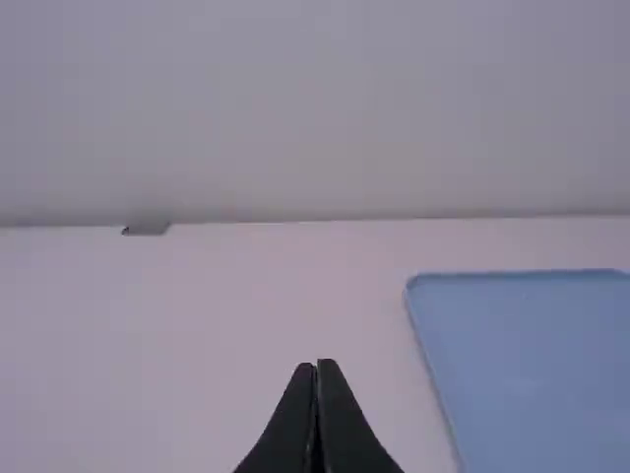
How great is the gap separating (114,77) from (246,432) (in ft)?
1.55

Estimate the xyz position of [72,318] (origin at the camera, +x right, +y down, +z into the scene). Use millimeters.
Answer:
(-257, 82, 403)

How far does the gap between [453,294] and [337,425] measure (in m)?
0.39

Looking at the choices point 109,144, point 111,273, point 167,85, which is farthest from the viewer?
point 109,144

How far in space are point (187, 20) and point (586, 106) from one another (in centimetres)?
54.6

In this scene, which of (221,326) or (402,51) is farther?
(402,51)

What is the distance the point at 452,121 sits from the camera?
1.764 ft

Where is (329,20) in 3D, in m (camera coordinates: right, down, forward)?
(0.016, -0.275, 0.478)

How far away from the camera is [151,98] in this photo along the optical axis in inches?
20.53

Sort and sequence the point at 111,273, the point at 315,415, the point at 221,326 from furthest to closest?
the point at 111,273, the point at 221,326, the point at 315,415

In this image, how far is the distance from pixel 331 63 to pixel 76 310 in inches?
16.68

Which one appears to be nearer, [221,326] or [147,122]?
[221,326]

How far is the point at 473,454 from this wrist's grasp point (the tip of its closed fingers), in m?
0.24

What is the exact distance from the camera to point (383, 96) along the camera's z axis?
0.52 m

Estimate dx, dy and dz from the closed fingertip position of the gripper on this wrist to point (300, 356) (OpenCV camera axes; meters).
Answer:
(-0.015, 0.072, 0.263)

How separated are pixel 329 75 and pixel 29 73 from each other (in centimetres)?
39.4

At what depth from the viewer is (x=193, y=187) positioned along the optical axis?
0.58 meters

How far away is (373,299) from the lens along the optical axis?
1.398 feet

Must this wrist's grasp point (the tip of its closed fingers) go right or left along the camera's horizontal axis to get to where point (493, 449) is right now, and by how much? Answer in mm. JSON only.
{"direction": "right", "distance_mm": 126}

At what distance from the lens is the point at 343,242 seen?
1.737 feet

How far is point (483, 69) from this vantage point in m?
0.51

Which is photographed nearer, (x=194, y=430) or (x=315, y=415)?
(x=315, y=415)

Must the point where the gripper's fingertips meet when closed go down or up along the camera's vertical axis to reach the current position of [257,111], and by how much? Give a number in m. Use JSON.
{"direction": "up", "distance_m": 0.213}

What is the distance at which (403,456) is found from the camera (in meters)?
0.28

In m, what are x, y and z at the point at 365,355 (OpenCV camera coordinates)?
(0.046, 0.105, 0.356)

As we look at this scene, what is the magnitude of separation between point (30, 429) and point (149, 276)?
199 mm

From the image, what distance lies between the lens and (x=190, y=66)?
0.50 meters
